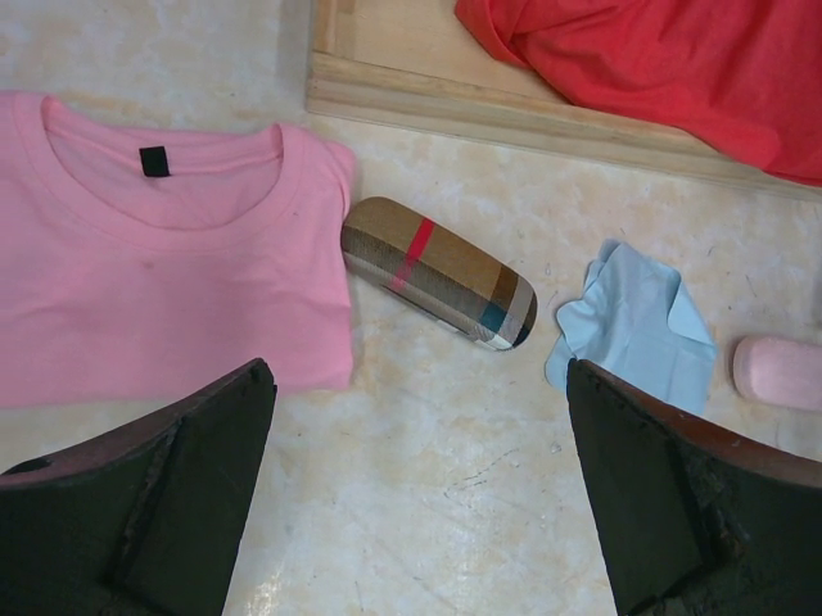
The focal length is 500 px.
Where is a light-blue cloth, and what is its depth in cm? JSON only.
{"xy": [635, 324], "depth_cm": 42.6}
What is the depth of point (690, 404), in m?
0.438
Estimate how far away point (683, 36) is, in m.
0.410
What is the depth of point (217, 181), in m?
0.340
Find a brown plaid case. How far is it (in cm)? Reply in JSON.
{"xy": [398, 249], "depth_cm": 34.9}
